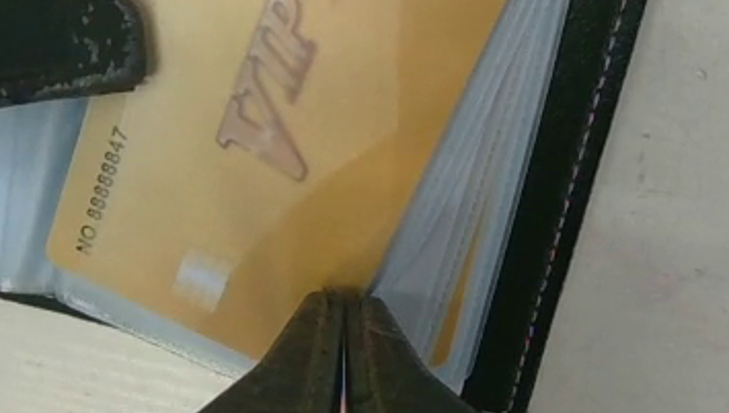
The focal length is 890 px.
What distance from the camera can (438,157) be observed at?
0.139 metres

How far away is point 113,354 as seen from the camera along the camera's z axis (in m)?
0.171

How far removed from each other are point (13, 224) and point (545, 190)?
9.5 centimetres

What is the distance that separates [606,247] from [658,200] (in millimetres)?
11

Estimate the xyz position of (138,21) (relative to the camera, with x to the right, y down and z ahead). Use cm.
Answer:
(-3.4, -2.8, 13.5)

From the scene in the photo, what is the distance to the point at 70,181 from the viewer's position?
0.149 metres

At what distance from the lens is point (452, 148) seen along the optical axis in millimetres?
138

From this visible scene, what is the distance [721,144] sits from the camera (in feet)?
0.462

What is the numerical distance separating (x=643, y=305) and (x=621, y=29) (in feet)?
0.153

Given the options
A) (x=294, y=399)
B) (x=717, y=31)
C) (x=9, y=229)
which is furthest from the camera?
(x=9, y=229)

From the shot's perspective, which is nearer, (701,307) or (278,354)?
(278,354)

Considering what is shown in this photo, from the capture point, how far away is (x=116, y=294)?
0.156 meters

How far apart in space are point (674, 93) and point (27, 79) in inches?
3.83

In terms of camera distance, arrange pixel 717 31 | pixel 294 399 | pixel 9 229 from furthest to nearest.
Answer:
1. pixel 9 229
2. pixel 717 31
3. pixel 294 399

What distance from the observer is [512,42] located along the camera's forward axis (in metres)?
0.132

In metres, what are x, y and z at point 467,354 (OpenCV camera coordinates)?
(0.018, 0.025, 0.153)

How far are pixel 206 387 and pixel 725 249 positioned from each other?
96mm

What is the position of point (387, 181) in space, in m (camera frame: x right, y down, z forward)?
(0.004, -0.004, 0.141)

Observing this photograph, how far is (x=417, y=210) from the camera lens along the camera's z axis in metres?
0.142

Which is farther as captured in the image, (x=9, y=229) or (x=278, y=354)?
(x=9, y=229)

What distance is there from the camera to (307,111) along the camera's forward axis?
0.139 meters

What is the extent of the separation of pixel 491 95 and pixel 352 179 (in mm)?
25
